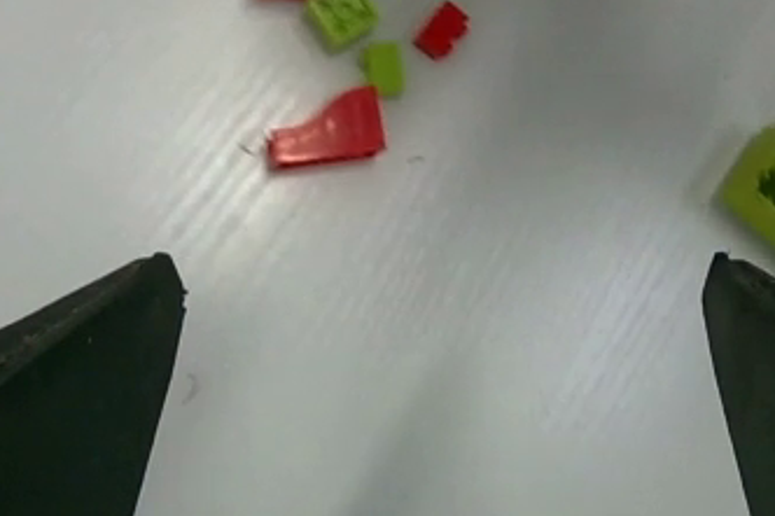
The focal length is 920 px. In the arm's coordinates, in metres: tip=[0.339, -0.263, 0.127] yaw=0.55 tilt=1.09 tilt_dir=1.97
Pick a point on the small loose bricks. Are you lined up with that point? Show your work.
Small loose bricks: pixel (334, 38)
Going straight down, the gripper lands at: (335, 310)
Gap right in the picture ≈ -0.004 m
Gap up in the picture ≈ 0.078 m
Picture right, in the arm's axes = (cos(yaw), sin(yaw)) = (cos(0.55), sin(0.55)) = (0.853, 0.523)
Picture up, in the arm's axes = (-sin(yaw), cos(yaw)) = (-0.523, 0.853)
Move = gap right * picture right + gap up * picture up = -0.004 * (0.853, 0.523) + 0.078 * (-0.523, 0.853) = (-0.044, 0.064) m
Target = tip + move = (0.339, -0.263) + (-0.044, 0.064) = (0.295, -0.199) m
Length of the move = sqrt((-0.044)^2 + 0.064^2) = 0.078 m
Lined up (within 0.02 m)? 0.078 >= 0.02, so no
